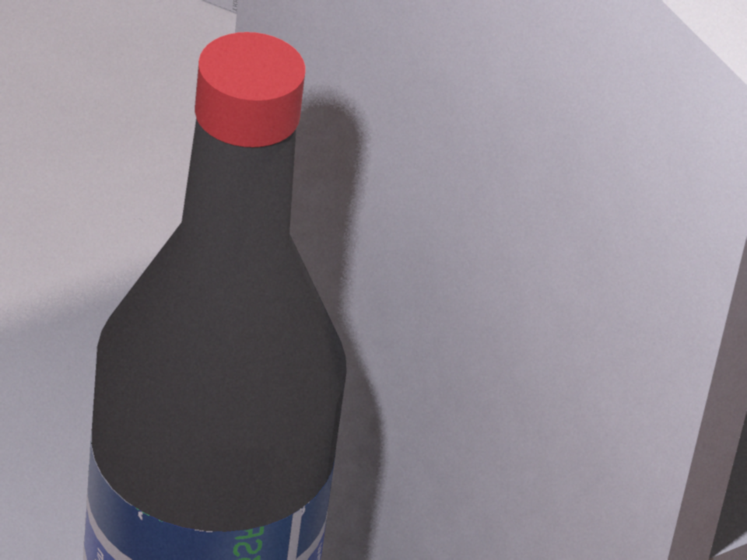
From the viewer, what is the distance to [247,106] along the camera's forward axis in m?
0.913

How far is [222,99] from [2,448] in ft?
1.114

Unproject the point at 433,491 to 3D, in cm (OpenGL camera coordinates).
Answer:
(1.9, -6.8, -105.6)

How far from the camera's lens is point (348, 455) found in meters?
1.102

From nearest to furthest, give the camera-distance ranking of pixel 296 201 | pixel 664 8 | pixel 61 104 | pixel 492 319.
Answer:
pixel 664 8
pixel 492 319
pixel 296 201
pixel 61 104

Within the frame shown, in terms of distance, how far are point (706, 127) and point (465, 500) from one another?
0.718 ft

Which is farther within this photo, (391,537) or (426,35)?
(391,537)

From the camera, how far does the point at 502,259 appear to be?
3.189 feet

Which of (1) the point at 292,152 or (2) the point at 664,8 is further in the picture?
(1) the point at 292,152

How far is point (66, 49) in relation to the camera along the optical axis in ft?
4.572

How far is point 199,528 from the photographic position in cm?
99.7

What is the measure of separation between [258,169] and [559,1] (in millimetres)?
99

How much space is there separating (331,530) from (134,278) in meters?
0.201

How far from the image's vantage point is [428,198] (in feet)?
3.282

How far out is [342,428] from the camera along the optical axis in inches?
43.31

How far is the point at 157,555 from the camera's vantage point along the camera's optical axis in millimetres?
1009

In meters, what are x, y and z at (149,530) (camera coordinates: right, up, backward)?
(-0.068, -0.076, -1.004)
